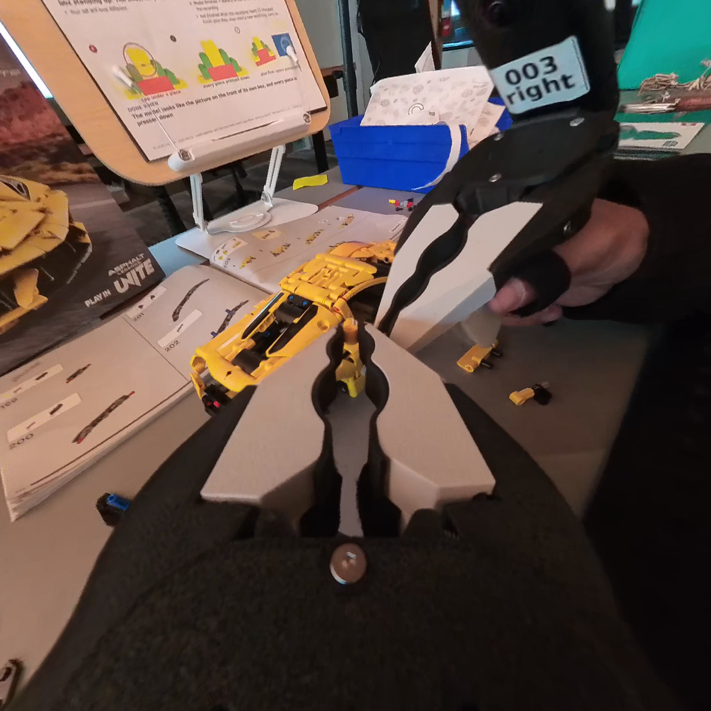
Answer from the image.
Prompt: What distance is the spot at (124, 233) from the camera at, in m?
Response: 0.374 metres

Prompt: What distance is the spot at (324, 28) from the camera at, in m?
Response: 3.638 metres

Prompt: What distance is the spot at (516, 72) from the camera at, in m?
Response: 0.144 metres

Prompt: What distance is the spot at (451, 38) from the camera at, in m?
Response: 4.201 metres

Prompt: What distance is the spot at (33, 184) from the camera at, in m?
Response: 0.301 metres

Prompt: What distance is the spot at (143, 499) from the camera at, in m?
Response: 0.063 metres

Prompt: How far away from the viewer does the spot at (574, 268) sit, in m?
Response: 0.158 metres

Prompt: Tell me how far it is between the spot at (324, 28) and the spot at (574, 268). Use m.
Response: 5.283 metres

